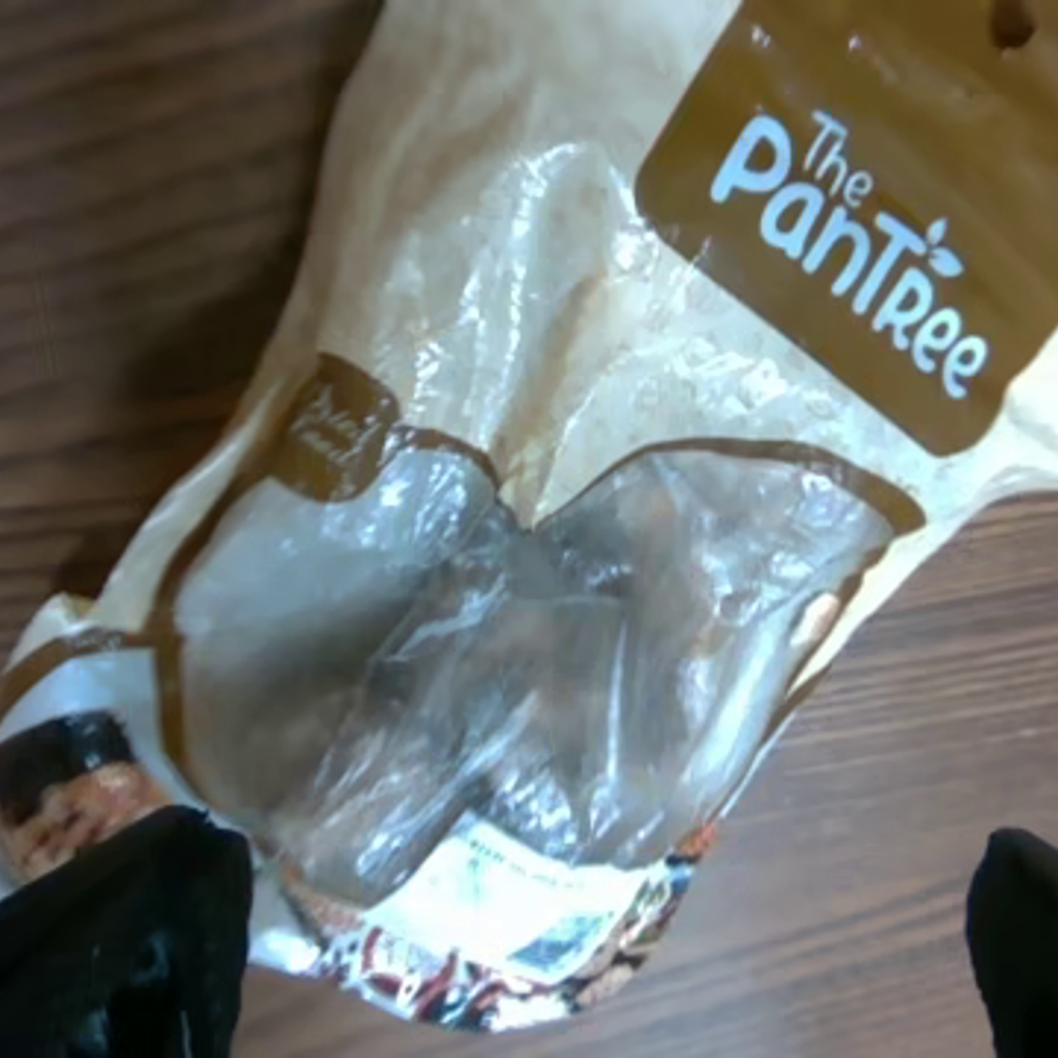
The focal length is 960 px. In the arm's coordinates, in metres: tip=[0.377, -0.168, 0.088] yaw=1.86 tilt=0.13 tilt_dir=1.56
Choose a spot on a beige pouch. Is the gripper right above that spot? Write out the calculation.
Beige pouch: pixel (789, 277)
Going straight down, the gripper lands at: (545, 557)
Gap right in the picture ≈ 0.035 m
Gap up in the picture ≈ 0.043 m
Picture right, in the arm's axes = (cos(yaw), sin(yaw)) = (cos(1.86), sin(1.86)) = (-0.285, 0.958)
Picture up, in the arm's axes = (-sin(yaw), cos(yaw)) = (-0.958, -0.285)
Move = gap right * picture right + gap up * picture up = 0.035 * (-0.285, 0.958) + 0.043 * (-0.958, -0.285) = (-0.051, 0.021) m
Goal = tip + move = (0.377, -0.168) + (-0.051, 0.021) = (0.326, -0.147) m
Length of the move = sqrt((-0.051)^2 + 0.021^2) = 0.055 m
Lined up (within 0.02 m)? 0.055 >= 0.02, so no
